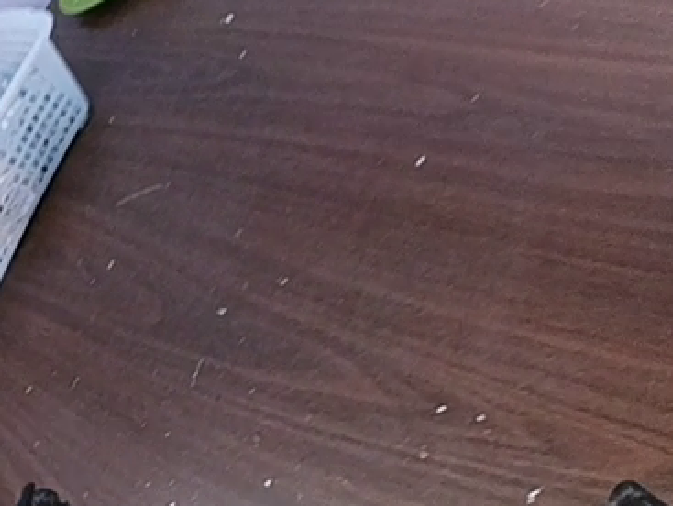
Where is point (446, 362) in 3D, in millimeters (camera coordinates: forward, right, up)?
(325, 58, -58)

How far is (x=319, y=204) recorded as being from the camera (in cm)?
39.8

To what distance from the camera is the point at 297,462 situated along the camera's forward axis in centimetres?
33.8

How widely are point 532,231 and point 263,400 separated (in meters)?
0.183

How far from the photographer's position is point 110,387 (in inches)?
16.41

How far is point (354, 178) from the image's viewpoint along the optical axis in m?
0.394

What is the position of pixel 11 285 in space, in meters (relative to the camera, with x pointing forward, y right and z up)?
(0.514, -0.294, -0.034)

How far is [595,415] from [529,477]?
44 mm

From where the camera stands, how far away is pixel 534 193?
1.104 feet

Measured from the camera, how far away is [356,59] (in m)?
0.431

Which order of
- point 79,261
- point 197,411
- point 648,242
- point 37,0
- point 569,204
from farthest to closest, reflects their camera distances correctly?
point 37,0
point 79,261
point 197,411
point 569,204
point 648,242

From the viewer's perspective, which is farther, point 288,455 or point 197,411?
point 197,411

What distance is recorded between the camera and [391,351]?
13.41 inches

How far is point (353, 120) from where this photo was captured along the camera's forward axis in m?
0.412

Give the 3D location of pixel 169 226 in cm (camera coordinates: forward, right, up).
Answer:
(44.9, -12.3, 1.9)

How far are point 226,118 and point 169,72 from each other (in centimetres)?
10.1

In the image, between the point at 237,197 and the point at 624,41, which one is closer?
the point at 624,41

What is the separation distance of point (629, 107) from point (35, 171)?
48.1 cm

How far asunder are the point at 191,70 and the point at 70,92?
0.121 metres

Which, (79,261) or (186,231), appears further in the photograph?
(79,261)

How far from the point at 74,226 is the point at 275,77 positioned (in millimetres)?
215

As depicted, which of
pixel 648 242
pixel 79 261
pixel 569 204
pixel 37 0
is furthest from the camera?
pixel 37 0

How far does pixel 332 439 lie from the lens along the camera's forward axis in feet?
1.101
